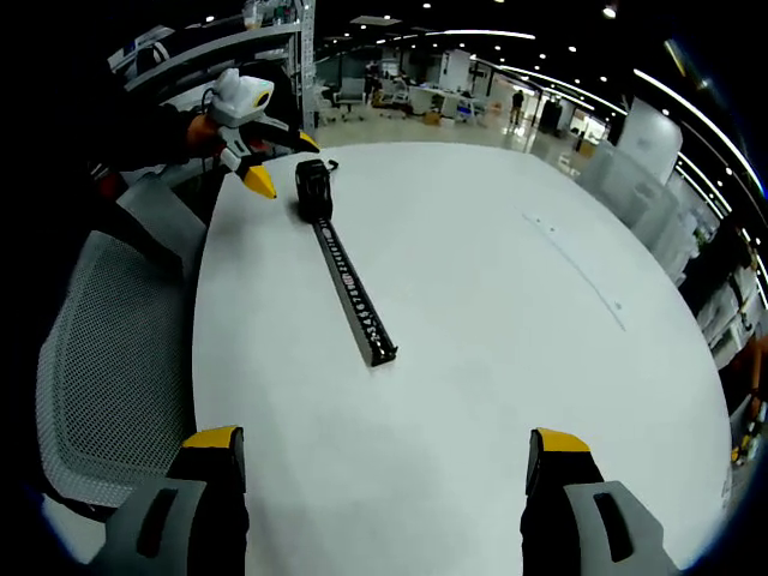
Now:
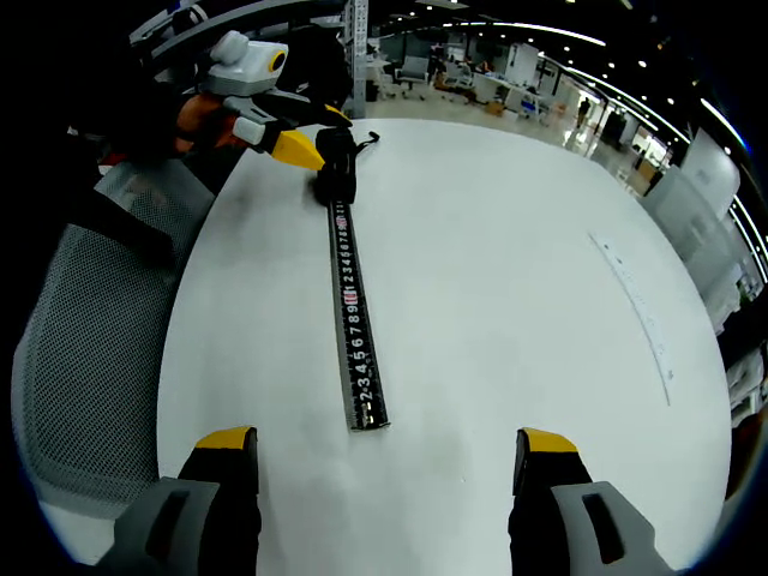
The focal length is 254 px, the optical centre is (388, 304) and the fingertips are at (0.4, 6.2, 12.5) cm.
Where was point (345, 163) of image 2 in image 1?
[323, 187]
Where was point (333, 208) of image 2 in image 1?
[317, 224]
